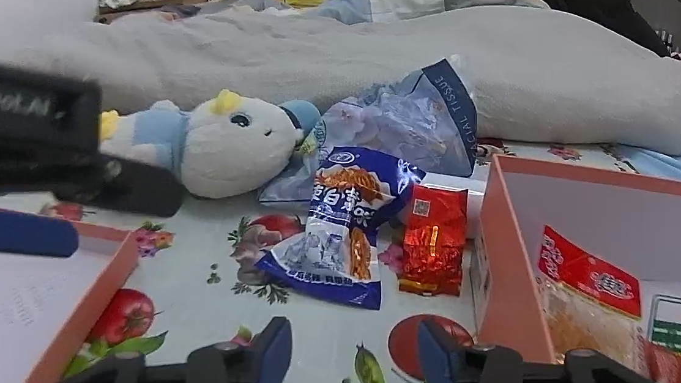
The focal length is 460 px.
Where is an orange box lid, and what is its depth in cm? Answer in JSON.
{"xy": [62, 330], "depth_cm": 27.4}
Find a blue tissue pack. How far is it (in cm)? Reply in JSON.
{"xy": [409, 122], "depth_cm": 47.3}
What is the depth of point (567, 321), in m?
0.277
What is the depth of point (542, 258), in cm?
30.3
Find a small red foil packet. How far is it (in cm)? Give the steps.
Position in the image: (433, 248)
Opposite edges: (403, 237), (465, 243)
Size in the image = sqrt((465 - 403)^2 + (243 - 237)^2) = 62 px
Physical size: about 5.6 cm
Distance = focal length * physical size / size in the image = 460 * 5.6 / 62 = 41.5 cm
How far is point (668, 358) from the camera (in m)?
0.264
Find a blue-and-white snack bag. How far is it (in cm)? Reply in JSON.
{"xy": [341, 232], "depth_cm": 40.1}
